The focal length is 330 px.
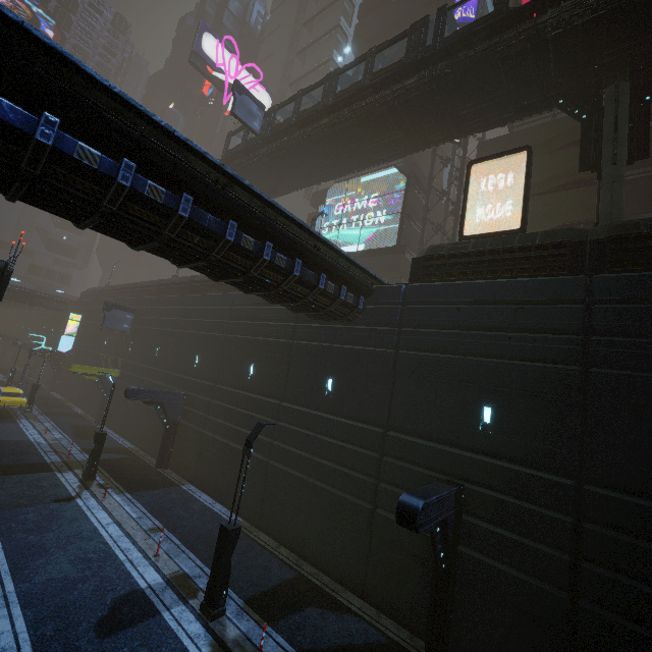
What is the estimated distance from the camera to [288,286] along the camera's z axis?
11.3 metres

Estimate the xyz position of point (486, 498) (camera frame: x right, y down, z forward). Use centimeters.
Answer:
(495, 533, 1006)

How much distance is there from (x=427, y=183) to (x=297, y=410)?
2230 cm

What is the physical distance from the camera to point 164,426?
69.1 feet

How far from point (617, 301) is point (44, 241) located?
3946 inches

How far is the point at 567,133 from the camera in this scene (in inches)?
850

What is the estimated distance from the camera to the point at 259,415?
17.3 meters

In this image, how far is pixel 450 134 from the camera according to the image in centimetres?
1975

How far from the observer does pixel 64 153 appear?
245 inches

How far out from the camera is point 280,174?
88.1 ft

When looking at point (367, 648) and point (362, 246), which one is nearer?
point (367, 648)

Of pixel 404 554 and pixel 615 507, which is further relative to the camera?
pixel 404 554

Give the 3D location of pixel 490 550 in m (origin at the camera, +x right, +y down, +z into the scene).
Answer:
(4.89, 6.68, 9.69)

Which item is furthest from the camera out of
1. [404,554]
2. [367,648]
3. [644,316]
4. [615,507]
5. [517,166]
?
[517,166]

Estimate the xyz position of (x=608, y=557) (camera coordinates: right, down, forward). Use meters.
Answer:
(7.09, 5.82, 8.18)

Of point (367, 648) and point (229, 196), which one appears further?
point (367, 648)

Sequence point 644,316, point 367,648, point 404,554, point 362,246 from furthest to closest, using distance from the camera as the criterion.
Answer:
point 362,246
point 404,554
point 367,648
point 644,316

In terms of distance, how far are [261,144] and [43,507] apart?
2520 centimetres

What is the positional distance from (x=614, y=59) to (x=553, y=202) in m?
7.78

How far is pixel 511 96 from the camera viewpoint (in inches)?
655

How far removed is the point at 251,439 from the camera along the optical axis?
10.6 m

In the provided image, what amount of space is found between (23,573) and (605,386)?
18.0 metres

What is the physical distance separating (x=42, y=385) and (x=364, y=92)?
5144 centimetres
